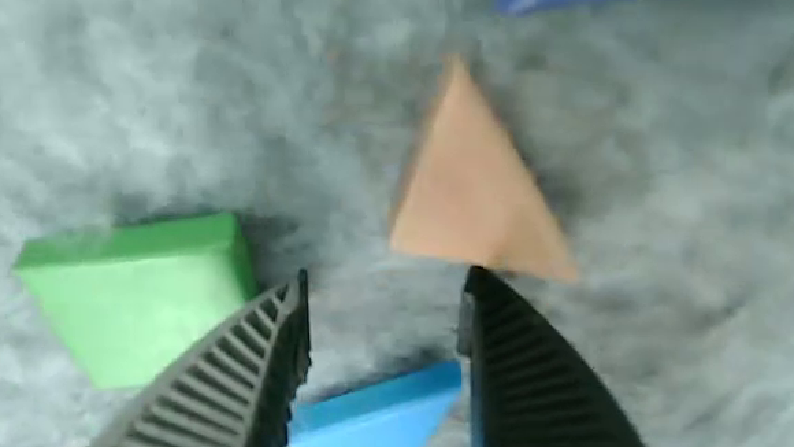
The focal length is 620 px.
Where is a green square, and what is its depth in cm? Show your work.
Location: (129, 296)
Edges: (48, 317), (254, 290)
Apparent span = √((254 - 48)² + (317 - 290)²) = 208 px
Physical span ≈ 3.4 cm
Distance from the camera = focal length × physical span / apparent span = 620 × 3.4 / 208 = 10.1 cm
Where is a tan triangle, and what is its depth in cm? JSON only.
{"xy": [472, 207], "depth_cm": 10.0}
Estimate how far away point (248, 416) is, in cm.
8.6
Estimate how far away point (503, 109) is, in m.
0.093
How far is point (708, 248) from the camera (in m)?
0.115
